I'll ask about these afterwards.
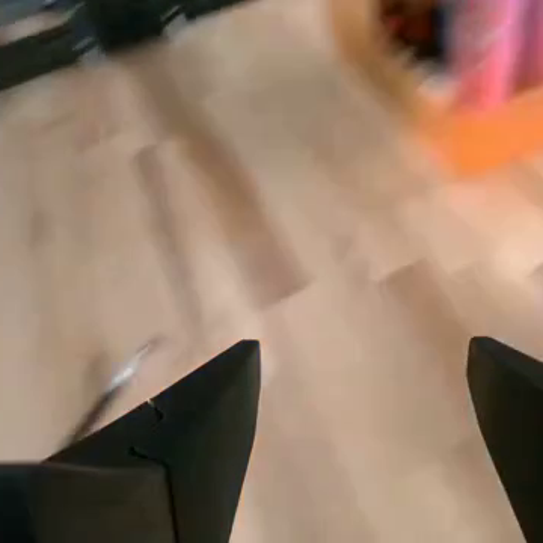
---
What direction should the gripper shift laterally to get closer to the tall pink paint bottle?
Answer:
right
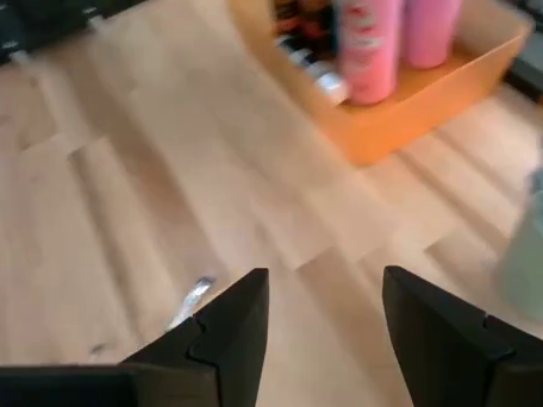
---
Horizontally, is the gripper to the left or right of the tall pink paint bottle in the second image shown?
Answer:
left
